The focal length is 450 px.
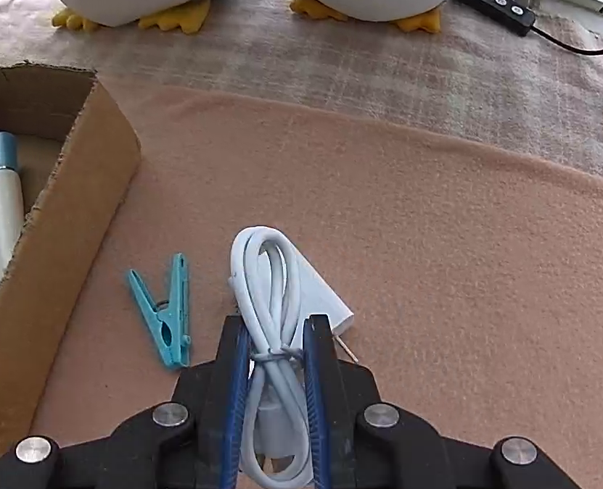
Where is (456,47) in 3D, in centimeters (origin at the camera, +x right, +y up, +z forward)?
(10.6, 13.0, 26.6)

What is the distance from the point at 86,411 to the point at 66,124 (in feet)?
0.551

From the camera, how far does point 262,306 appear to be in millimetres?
126

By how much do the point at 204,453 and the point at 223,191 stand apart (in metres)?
0.178

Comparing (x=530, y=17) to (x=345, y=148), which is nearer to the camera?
(x=345, y=148)

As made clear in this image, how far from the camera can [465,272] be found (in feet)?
0.683

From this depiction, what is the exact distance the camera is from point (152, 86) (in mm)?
273

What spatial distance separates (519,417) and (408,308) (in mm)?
76

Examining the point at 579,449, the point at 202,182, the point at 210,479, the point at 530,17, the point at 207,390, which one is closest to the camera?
the point at 210,479

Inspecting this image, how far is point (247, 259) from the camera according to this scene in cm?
13.3

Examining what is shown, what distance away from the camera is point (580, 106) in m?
0.243

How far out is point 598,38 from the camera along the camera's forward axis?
0.863ft

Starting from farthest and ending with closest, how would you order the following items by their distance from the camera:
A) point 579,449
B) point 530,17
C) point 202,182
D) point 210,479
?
point 530,17 > point 202,182 > point 579,449 > point 210,479

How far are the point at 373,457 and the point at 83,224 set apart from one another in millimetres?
182

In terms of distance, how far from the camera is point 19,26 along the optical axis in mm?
335

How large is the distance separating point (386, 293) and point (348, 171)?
69mm

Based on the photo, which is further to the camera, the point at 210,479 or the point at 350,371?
the point at 350,371

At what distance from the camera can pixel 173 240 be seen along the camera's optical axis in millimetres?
228

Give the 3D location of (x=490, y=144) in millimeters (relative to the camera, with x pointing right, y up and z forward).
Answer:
(109, 56, 237)

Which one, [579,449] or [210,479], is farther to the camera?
[579,449]

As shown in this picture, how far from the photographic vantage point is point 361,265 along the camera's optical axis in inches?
8.44

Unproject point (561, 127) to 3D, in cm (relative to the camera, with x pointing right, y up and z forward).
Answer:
(16.3, 7.0, 23.8)

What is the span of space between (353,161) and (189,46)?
0.152 meters
